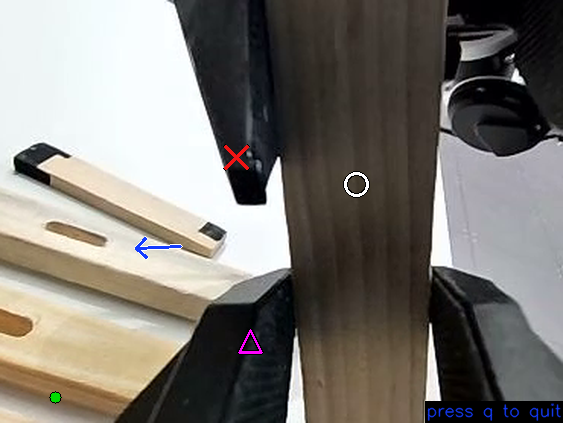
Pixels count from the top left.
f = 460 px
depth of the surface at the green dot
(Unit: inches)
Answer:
8.0 inches.
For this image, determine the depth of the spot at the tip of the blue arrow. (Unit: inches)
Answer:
10.6 inches.
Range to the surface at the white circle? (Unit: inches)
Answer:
3.2 inches.
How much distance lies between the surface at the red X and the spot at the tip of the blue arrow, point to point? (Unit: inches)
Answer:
8.3 inches.
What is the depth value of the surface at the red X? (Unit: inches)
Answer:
2.9 inches.
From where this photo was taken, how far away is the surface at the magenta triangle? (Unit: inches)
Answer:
2.7 inches.
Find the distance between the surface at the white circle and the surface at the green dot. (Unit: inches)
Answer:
7.2 inches.
